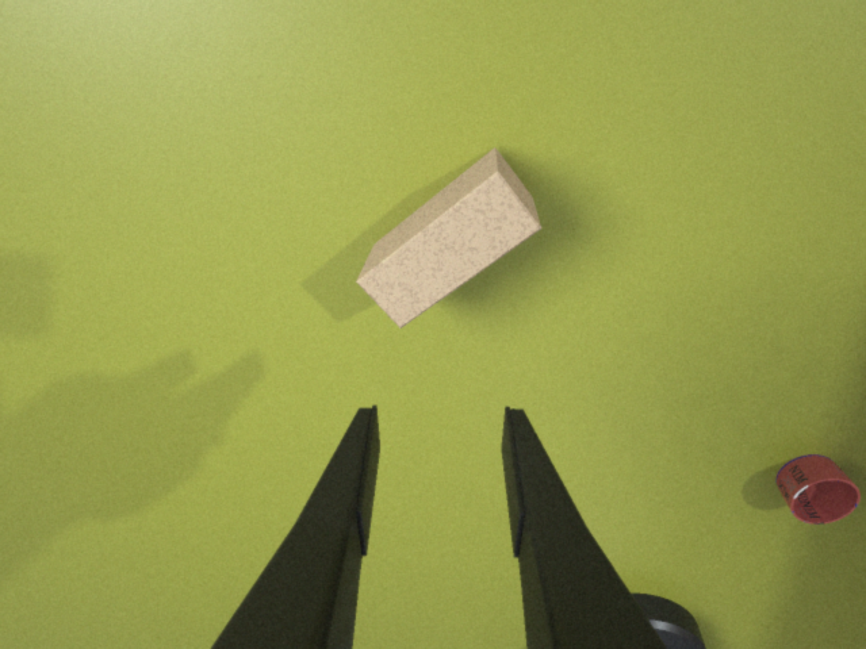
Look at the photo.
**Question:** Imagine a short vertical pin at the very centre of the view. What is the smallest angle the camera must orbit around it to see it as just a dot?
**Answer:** 29 degrees

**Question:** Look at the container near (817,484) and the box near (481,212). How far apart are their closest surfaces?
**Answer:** 19.3 cm

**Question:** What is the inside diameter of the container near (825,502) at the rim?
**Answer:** 2.9 cm

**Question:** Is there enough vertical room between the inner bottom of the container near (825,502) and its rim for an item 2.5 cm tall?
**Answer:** nope

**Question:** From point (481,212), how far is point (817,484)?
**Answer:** 23.5 cm

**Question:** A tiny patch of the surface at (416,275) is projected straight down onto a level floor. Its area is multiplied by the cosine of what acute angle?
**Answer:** 0 degrees

